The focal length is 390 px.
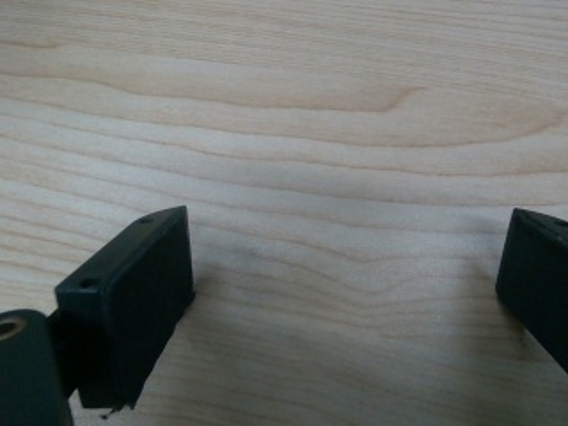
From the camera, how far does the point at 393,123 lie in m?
0.125

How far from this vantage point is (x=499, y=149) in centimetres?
11.8

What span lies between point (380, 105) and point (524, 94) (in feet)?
0.165

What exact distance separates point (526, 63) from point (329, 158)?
0.084 metres

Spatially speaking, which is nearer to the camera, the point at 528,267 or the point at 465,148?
the point at 528,267

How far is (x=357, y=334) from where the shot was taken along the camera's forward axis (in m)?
0.095

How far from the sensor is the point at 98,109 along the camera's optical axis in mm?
135

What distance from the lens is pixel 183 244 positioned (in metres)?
0.087

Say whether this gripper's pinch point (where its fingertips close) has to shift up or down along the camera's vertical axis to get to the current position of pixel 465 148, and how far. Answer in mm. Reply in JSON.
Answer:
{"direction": "up", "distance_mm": 27}

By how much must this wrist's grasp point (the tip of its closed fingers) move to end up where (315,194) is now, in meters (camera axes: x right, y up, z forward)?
(-0.006, 0.012, 0.003)

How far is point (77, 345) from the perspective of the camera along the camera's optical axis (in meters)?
0.063

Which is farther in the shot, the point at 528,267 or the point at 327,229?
the point at 327,229

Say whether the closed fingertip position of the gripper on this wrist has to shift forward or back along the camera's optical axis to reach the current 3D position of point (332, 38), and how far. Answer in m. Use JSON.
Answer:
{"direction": "forward", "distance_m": 0.034}

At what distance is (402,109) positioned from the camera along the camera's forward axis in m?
0.128

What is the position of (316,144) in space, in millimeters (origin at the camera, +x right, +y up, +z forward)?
(11, 22, 123)

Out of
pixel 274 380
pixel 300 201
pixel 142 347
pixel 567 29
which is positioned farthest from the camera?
pixel 567 29

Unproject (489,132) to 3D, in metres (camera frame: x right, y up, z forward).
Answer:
(0.067, 0.026, 0.121)

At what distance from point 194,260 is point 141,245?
0.118 feet

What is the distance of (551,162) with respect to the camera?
4.52 inches

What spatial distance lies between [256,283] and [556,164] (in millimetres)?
99

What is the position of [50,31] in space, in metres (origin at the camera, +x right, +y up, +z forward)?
(-0.091, 0.072, 0.156)

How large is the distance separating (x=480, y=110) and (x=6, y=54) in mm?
174

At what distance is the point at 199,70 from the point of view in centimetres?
14.1

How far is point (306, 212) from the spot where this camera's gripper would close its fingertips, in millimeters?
11

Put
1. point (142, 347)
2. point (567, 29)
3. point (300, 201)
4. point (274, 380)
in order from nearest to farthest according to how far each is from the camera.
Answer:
point (142, 347)
point (274, 380)
point (300, 201)
point (567, 29)

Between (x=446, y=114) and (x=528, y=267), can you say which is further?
(x=446, y=114)

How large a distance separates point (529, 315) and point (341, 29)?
0.120 m
